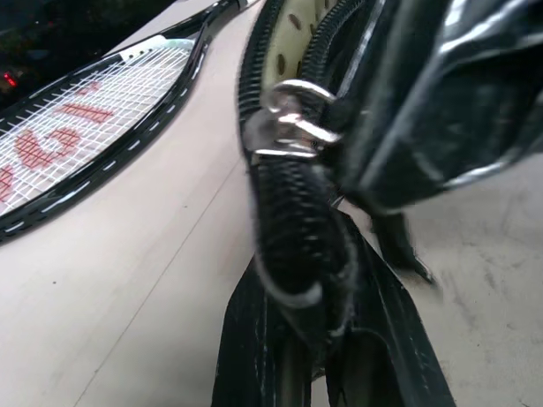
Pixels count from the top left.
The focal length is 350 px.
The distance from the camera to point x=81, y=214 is 0.28 meters.
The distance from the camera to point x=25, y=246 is 0.27 meters.
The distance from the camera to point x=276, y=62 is 0.07 meters.
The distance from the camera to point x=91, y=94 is 0.42 meters.
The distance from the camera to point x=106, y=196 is 0.29 meters.
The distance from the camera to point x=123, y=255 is 0.23 meters.
